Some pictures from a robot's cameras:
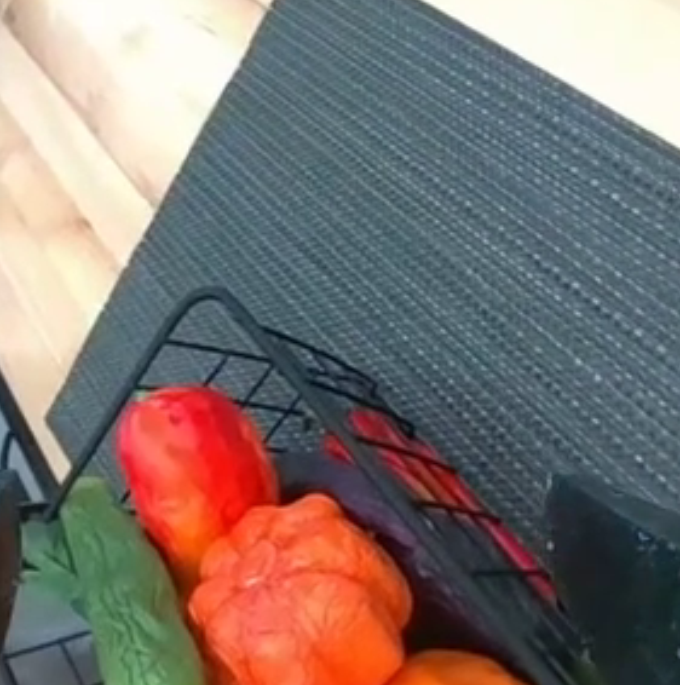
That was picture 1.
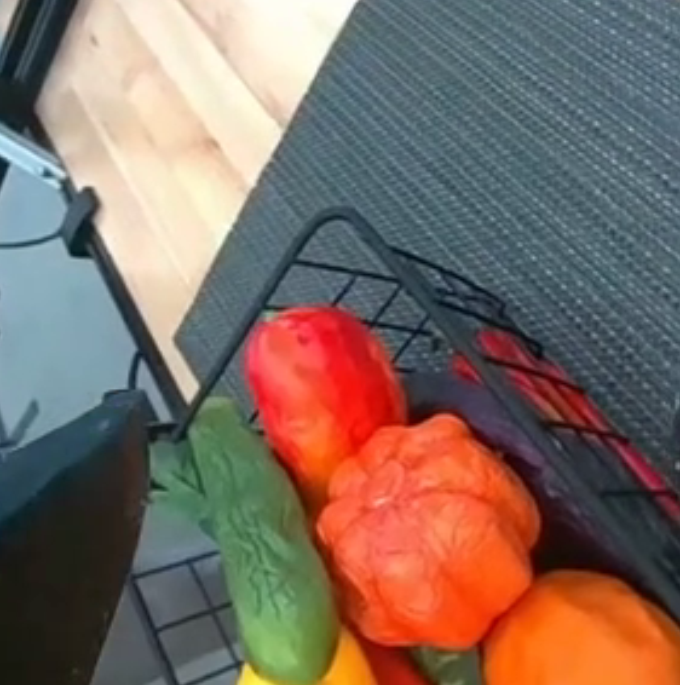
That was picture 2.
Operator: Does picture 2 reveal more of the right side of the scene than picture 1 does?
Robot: No.
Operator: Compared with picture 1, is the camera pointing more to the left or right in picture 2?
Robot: Left.
